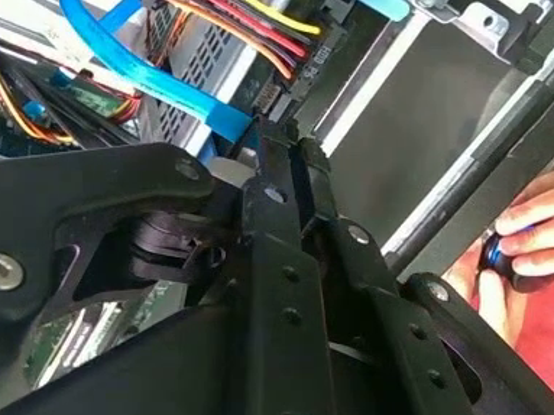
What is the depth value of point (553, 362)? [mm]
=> 641 millimeters
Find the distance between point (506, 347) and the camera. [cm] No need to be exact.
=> 12 centimeters
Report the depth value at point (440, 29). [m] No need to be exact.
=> 0.24 meters
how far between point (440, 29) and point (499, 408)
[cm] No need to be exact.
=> 18 centimeters
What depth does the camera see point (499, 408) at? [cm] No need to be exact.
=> 10 centimeters
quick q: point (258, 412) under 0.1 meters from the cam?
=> Yep
